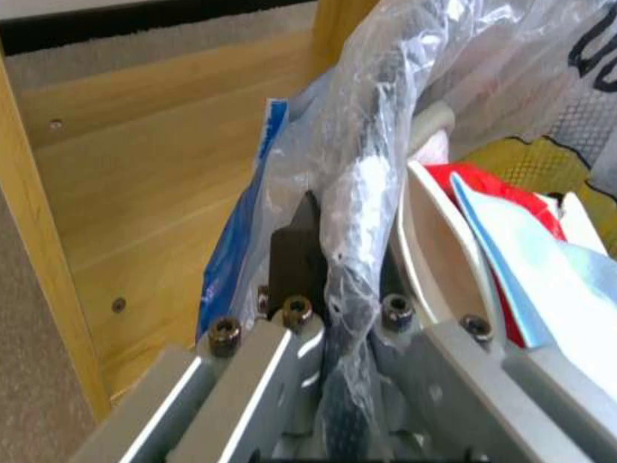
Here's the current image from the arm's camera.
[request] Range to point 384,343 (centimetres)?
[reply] 9.7 centimetres
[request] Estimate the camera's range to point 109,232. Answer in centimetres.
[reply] 42.2 centimetres
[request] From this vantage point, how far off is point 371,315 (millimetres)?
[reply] 99 millimetres
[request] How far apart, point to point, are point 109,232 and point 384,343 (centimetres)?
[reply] 41.7 centimetres
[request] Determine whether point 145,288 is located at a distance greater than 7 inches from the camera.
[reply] Yes
